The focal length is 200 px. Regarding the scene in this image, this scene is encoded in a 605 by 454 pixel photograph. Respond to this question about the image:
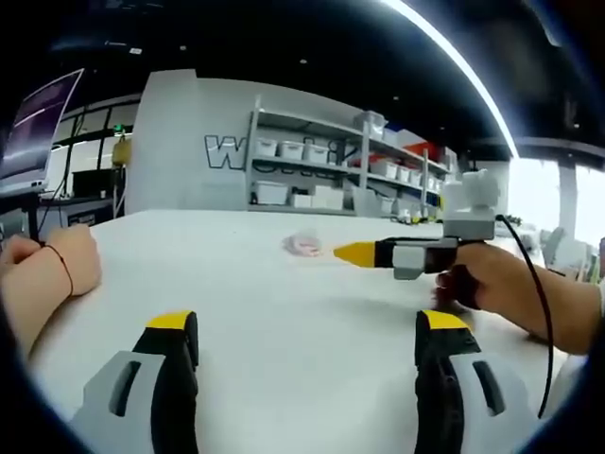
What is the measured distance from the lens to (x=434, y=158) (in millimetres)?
3932

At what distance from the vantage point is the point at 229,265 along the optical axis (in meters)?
0.282

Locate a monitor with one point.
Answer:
(38, 123)

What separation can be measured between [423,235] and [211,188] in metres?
2.486

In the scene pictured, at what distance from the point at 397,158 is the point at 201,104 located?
354.7 centimetres

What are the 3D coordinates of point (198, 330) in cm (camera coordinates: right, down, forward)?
(-8.6, 8.3, 12.9)

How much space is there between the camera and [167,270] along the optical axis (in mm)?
225

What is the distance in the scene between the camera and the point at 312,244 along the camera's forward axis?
1.306 feet

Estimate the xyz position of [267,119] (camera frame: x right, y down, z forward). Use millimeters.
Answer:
(-497, -1370, 2269)

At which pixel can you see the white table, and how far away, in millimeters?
(246, 304), 185 millimeters

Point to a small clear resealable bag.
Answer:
(304, 245)

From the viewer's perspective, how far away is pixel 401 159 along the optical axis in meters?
3.540

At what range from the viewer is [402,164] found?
3656 mm

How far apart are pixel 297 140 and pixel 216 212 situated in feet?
7.578

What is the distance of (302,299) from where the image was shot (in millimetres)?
208

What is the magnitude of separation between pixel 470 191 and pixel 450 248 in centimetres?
6.3

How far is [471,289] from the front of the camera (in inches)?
6.65

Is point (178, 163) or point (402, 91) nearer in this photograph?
point (178, 163)

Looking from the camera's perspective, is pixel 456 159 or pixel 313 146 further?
pixel 456 159

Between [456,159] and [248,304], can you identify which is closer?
[248,304]
